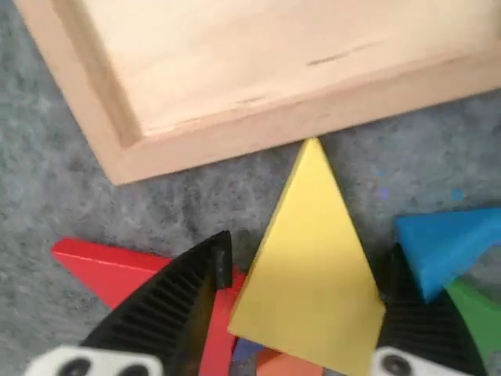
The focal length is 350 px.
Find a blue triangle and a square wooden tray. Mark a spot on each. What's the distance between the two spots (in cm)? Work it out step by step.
Blue triangle: pixel (442, 243), depth ~ 9.8 cm
Square wooden tray: pixel (173, 85), depth ~ 9.9 cm
Offset across the image ~ 8.7 cm
Depth offset = 9.9 - 9.8 = 0.1 cm
Total distance = sqrt(offset across the image**2 + depth offset**2) = sqrt(8.7**2 + 0.1**2) = 8.7 cm
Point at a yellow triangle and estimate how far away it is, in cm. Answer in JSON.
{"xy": [308, 303], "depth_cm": 11.5}
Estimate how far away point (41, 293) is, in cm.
15.0
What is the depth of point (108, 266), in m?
0.124
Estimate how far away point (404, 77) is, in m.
0.089
